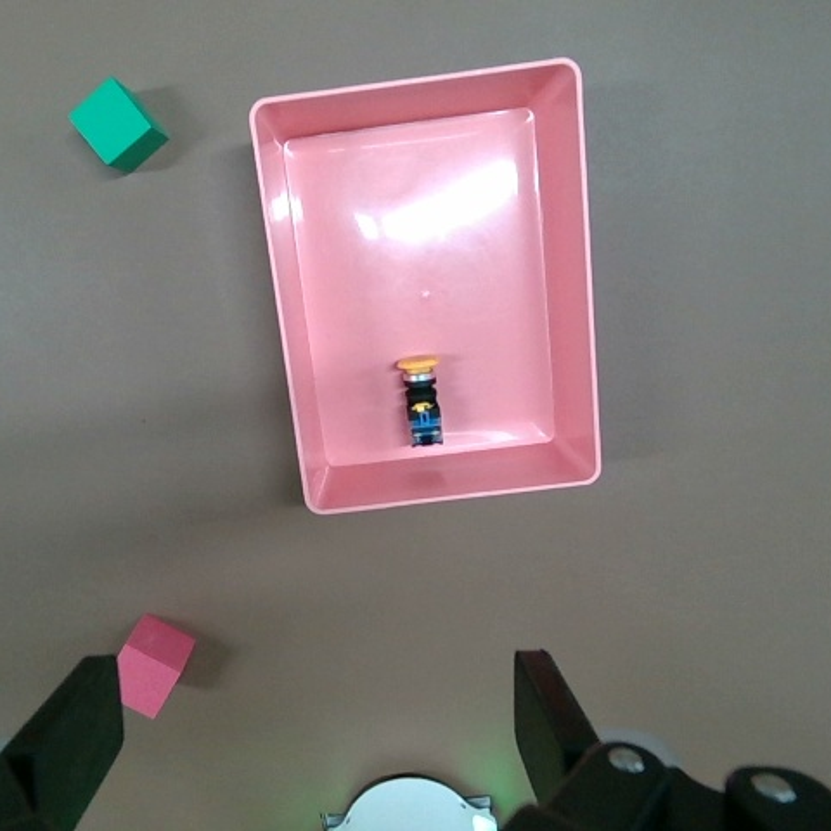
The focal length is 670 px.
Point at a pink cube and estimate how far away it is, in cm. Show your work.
Pixel: (153, 658)
Edges: (122, 651), (175, 680)
Size in pixels = √((175 − 122)² + (680 − 651)²) = 60 px
True size ≈ 5.8 cm
Distance from the camera = focal length × true size / size in pixels = 670 × 5.8 / 60 = 64.8 cm
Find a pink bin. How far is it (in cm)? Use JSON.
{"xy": [425, 208], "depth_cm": 58.7}
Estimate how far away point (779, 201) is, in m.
0.581
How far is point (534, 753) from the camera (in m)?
0.132
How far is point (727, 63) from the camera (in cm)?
55.6
